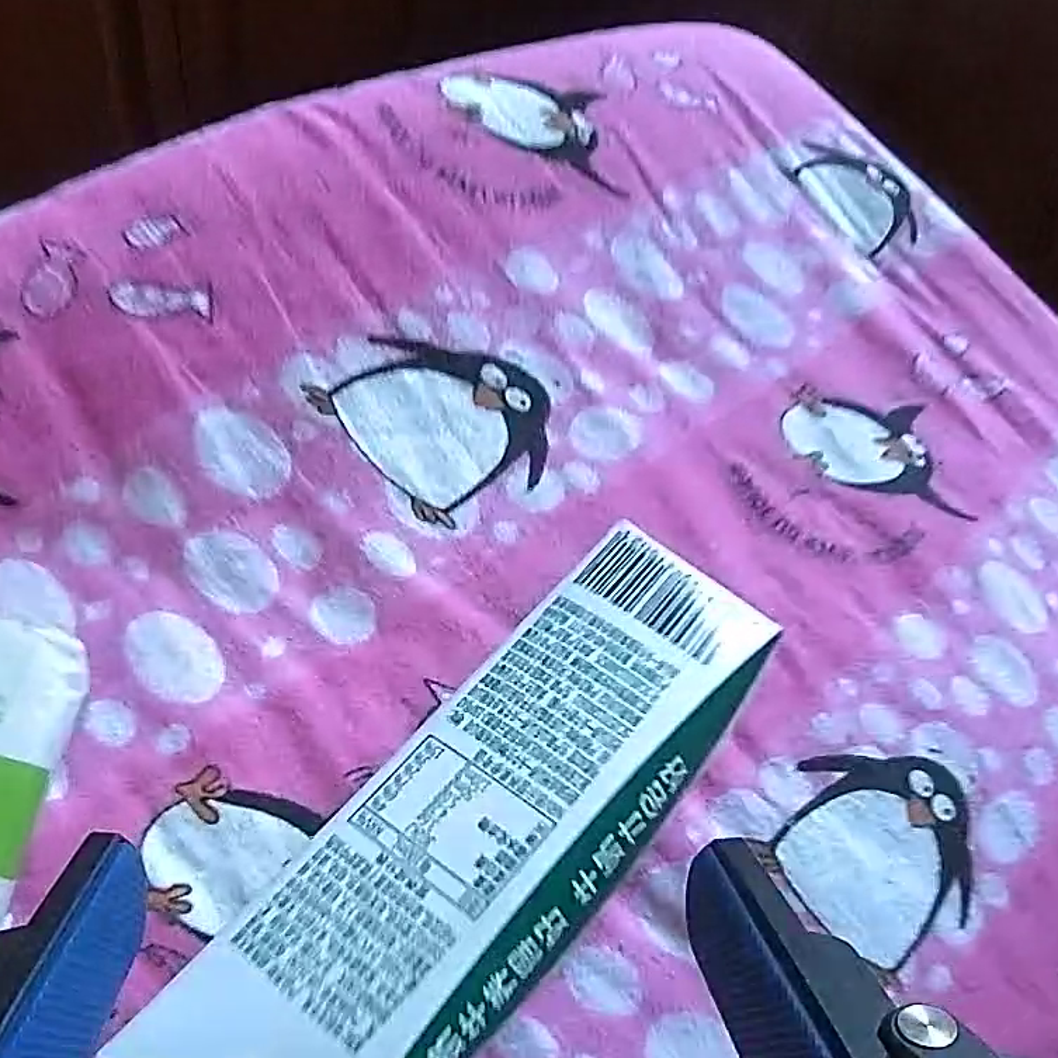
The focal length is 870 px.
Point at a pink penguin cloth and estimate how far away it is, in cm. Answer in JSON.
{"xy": [305, 389], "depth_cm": 20.1}
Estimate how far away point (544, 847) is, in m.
0.113
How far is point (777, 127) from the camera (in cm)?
25.5
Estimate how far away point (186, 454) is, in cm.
19.3
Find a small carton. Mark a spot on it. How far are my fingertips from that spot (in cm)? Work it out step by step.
Where the fingertips would meet: at (414, 866), depth ≈ 13.1 cm
Small carton: at (314, 1030), depth ≈ 10.1 cm
Forward = object depth − fingertip depth = 10.1 − 13.1 = -3.0 cm
Right of the fingertips ≈ -1.3 cm
Down from the fingertips ≈ 1.5 cm
Straight-line distance = √(forward² + right² + down²) = √((-3.0)² + (-1.3)² + 1.5²) = 3.6 cm
